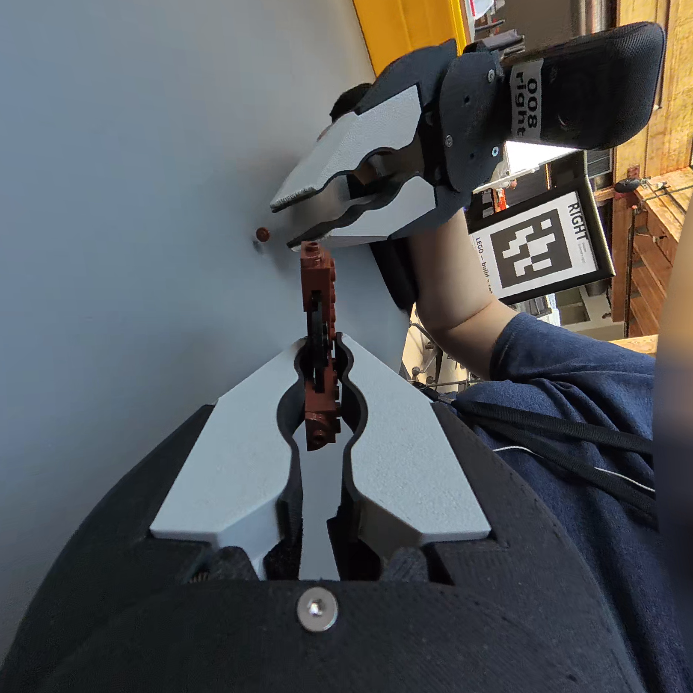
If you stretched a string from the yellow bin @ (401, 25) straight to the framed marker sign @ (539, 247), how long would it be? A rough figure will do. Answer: 621mm
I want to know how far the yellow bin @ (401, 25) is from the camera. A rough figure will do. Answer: 445mm
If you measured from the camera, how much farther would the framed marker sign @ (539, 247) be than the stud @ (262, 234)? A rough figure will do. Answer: 692mm
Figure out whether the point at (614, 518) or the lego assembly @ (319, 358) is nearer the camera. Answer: the lego assembly @ (319, 358)
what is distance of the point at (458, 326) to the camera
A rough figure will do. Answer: 480mm
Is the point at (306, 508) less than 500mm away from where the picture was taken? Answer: yep
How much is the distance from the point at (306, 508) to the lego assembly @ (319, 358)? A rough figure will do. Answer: 134mm
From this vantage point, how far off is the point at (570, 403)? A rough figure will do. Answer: 345mm
